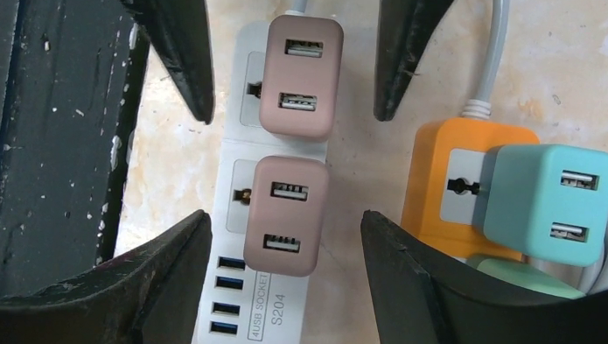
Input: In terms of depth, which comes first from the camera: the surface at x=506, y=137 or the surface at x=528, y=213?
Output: surface at x=528, y=213
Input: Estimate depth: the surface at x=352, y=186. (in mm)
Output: 204
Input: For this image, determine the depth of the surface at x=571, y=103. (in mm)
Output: 202
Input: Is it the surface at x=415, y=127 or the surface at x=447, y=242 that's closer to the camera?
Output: surface at x=447, y=242
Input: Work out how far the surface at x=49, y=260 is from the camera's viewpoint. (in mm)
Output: 203
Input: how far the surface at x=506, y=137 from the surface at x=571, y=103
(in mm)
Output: 63
